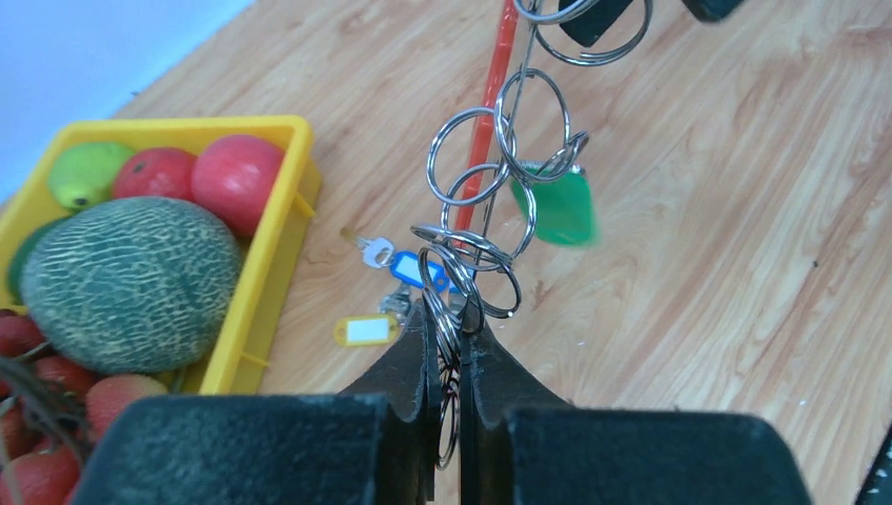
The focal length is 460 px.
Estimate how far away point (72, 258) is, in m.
0.248
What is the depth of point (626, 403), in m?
0.281
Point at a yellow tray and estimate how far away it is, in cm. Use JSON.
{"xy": [227, 374], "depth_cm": 27.2}
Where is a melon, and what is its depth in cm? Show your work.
Location: (132, 270)
Edge pixels: (129, 198), (133, 372)
Span in the image = sqrt((133 - 129)^2 + (372 - 198)^2) = 174 px
Physical span: about 10.5 cm
Depth = focal length * physical span / span in the image = 460 * 10.5 / 174 = 27.8 cm
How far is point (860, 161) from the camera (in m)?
0.326
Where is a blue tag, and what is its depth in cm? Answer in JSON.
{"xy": [404, 262], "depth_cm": 34.6}
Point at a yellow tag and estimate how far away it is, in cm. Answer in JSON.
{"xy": [363, 330], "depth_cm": 32.9}
